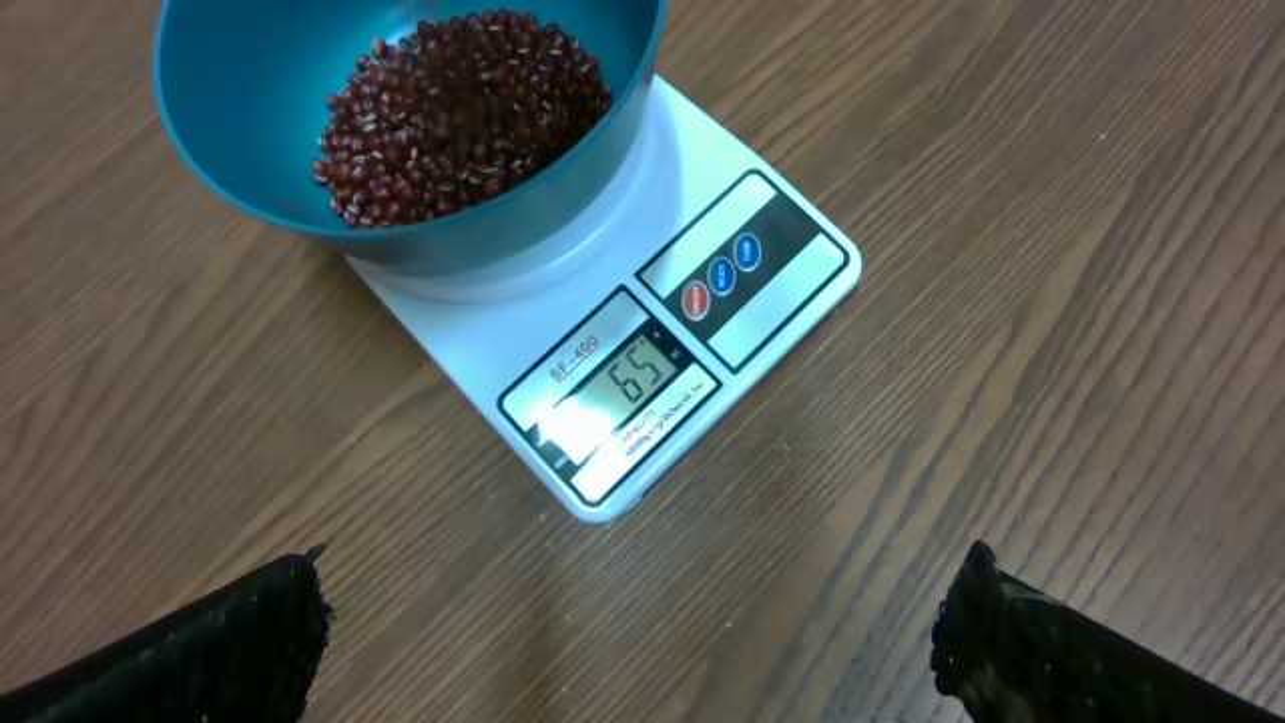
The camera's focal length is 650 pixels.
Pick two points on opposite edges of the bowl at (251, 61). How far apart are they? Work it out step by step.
Real size ~ 13.9 cm
Opposite edges: (171, 137), (633, 137)
Size in the image = 633 - 171 = 462 px
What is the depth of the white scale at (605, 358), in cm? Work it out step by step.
Real size ~ 15.1 cm
Opposite edges: (473, 401), (750, 151)
Size in the image = sqrt((750 - 473)**2 + (401 - 151)**2) = 373 px
Distance = focal length * real size / size in the image = 650 * 15.1 / 373 = 26.3 cm
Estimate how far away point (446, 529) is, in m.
0.26
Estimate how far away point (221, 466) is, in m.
0.27
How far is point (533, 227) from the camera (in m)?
0.21
